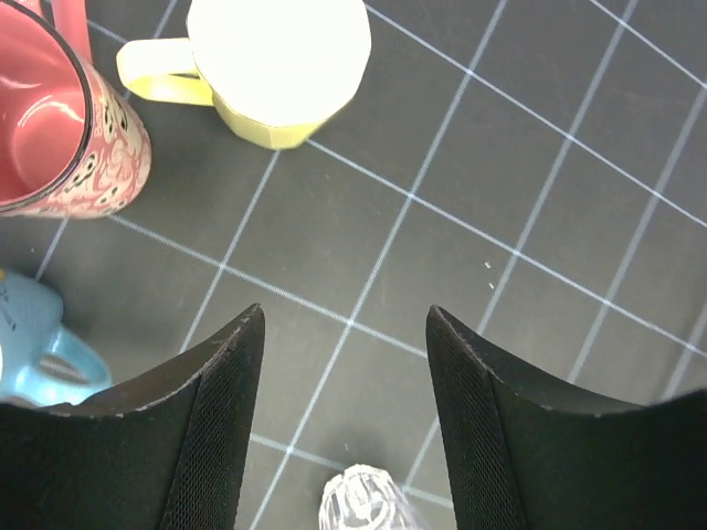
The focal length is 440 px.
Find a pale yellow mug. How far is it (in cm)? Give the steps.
Location: (278, 65)
Opposite edges: (119, 74), (362, 74)
Apparent size = 362 - 119 = 243 px
Actual size ≈ 11.4 cm
Distance from the camera = focal length × actual size / apparent size = 440 × 11.4 / 243 = 20.6 cm
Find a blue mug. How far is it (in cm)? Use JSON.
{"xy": [33, 334], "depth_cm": 21.8}
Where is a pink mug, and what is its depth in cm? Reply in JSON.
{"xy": [86, 157], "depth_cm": 18.3}
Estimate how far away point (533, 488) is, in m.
0.066
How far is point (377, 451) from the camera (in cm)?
34.6
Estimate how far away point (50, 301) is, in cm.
26.0
